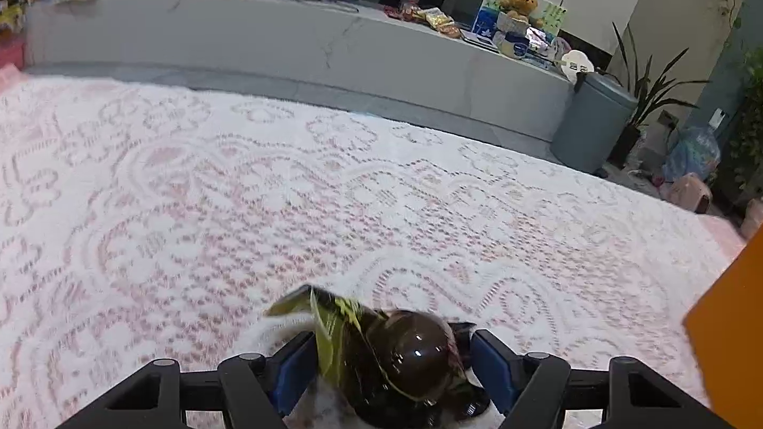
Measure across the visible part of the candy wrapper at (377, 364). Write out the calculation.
True size: about 4.1 cm
Endpoints: (364, 420), (390, 310)
Size in pixels = sqrt((390 - 364)^2 + (420 - 310)^2) = 113 px
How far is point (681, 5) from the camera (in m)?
1.360
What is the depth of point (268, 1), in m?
1.174
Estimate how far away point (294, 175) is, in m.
0.265
